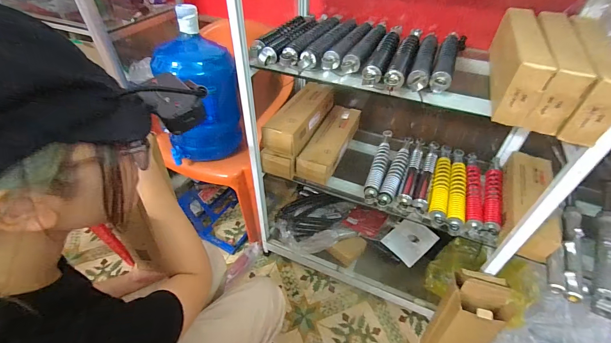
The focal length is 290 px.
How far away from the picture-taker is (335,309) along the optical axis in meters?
1.110

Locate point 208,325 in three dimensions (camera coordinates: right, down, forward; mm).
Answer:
(-201, 319, 610)

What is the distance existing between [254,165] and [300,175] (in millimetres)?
149

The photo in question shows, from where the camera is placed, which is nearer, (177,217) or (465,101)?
(177,217)

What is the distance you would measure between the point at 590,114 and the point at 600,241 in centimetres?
48.2

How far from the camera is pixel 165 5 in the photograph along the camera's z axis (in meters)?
1.141

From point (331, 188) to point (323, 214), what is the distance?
0.322 metres

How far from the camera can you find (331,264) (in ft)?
3.730

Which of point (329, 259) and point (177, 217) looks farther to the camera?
point (329, 259)

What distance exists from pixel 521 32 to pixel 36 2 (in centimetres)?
169.1

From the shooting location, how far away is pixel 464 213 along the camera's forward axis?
31.59 inches

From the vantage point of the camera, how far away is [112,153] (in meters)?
0.270

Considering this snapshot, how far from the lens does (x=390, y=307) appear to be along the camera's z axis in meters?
1.109

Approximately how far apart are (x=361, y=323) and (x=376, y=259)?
234 millimetres

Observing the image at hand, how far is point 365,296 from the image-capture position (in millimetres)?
1143

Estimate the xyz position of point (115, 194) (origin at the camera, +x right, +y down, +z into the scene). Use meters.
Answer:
(-0.179, 0.022, 0.278)

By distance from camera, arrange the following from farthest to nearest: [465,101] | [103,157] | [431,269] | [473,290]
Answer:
[431,269] → [473,290] → [465,101] → [103,157]

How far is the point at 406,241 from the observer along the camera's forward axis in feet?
3.816

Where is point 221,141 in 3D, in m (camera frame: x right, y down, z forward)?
(-0.302, -0.110, 1.063)

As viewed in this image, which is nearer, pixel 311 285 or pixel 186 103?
pixel 186 103

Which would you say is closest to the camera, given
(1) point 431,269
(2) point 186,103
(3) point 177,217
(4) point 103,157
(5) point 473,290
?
(4) point 103,157

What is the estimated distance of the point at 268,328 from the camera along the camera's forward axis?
0.705 meters

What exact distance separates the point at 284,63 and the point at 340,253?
74.1 cm
